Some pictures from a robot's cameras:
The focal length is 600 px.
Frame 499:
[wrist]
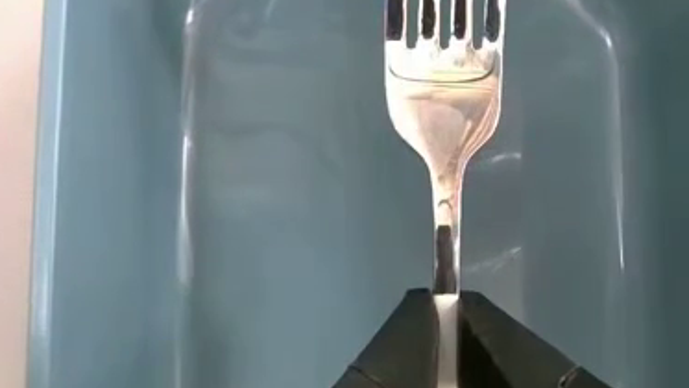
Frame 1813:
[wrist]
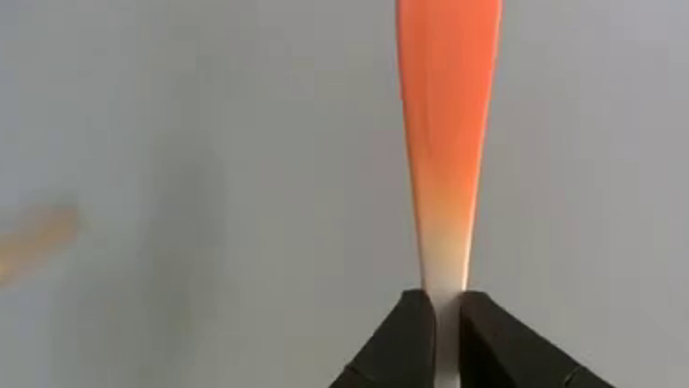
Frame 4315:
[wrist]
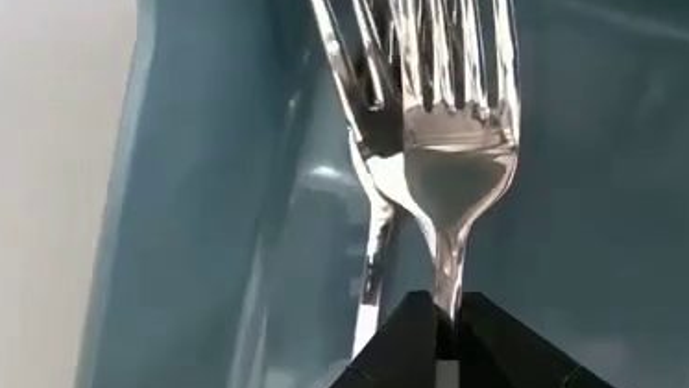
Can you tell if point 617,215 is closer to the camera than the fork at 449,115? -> no
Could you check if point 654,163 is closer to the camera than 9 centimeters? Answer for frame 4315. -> no
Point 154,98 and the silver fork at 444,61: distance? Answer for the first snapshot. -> My estimate is 7.0 centimeters.
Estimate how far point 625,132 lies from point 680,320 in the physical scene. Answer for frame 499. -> My estimate is 5.5 centimeters.
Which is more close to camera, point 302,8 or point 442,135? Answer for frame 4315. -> The closer one is point 442,135.
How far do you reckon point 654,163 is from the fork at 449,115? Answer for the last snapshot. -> The distance is about 5.3 centimeters.
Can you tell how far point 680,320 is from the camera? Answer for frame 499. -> I'd say 14.2 centimeters.
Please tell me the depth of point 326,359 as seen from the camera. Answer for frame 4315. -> Somewhere near 14.7 centimeters.
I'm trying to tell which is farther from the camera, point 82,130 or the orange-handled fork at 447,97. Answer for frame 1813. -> The more distant is point 82,130.
